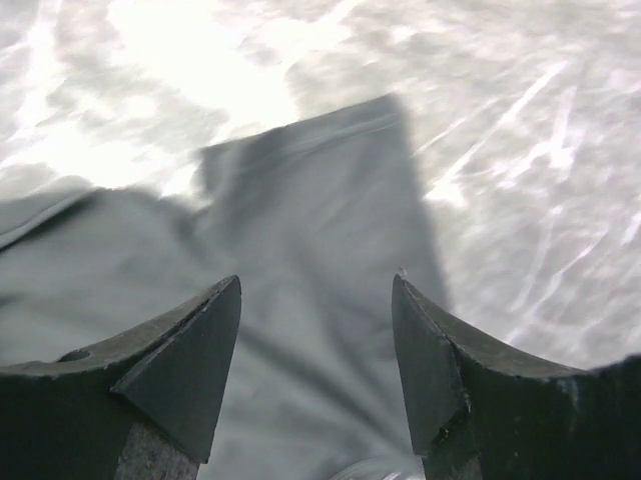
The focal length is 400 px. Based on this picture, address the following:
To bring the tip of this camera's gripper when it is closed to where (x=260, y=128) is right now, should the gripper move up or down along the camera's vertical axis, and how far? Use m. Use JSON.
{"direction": "up", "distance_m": 0.087}

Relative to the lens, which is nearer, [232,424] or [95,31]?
[95,31]

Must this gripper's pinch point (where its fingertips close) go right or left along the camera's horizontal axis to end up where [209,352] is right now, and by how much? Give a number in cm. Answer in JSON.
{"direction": "left", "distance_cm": 2.8}

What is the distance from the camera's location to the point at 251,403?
27.7 centimetres

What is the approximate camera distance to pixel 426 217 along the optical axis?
0.25 metres

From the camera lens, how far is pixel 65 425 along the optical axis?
0.182 ft

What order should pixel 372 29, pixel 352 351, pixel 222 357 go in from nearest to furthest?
pixel 222 357
pixel 372 29
pixel 352 351

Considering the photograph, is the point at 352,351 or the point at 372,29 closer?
the point at 372,29

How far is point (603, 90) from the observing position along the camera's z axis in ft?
0.74

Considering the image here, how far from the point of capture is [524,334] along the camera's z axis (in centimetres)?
25.2

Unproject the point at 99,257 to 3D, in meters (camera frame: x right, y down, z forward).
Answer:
(-0.158, 0.013, 0.270)

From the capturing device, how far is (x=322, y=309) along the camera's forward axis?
26.1cm

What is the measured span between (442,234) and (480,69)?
100 millimetres

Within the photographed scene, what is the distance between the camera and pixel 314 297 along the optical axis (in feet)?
0.85

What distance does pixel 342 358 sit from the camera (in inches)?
10.46

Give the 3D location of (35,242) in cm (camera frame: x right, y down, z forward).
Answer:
(-20.5, 0.3, 27.3)

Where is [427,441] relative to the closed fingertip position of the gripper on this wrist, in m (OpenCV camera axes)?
(0.029, 0.030, -0.057)

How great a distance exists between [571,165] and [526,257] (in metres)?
0.06

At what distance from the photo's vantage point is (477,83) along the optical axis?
23.0 cm

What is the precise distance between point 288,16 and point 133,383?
0.23 meters

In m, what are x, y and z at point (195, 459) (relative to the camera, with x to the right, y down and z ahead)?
(-0.034, 0.057, 0.101)

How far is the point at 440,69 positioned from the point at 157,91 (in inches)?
6.90

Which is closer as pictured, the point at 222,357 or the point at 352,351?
the point at 222,357

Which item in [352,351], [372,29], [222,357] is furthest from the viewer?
[352,351]

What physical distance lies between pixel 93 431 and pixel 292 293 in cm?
20.2

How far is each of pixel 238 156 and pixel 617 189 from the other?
231 mm

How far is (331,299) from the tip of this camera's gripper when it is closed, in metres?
0.11
